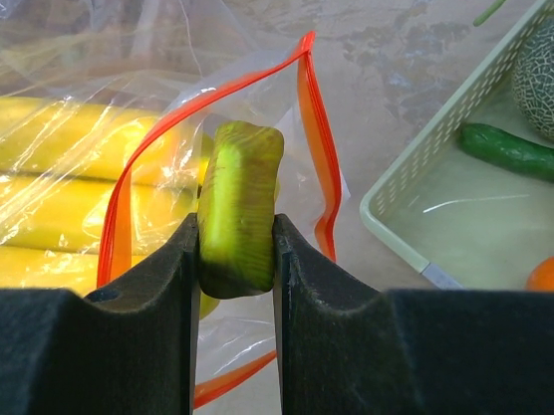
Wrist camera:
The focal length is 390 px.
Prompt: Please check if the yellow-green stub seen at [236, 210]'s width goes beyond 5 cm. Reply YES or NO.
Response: NO

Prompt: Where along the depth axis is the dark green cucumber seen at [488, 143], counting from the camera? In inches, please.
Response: 13.1

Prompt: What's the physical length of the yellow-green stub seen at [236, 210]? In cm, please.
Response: 5.3

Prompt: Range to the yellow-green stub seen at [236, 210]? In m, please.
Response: 0.109

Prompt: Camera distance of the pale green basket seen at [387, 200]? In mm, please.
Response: 333

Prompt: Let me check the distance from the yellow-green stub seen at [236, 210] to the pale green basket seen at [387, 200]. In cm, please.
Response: 25.7

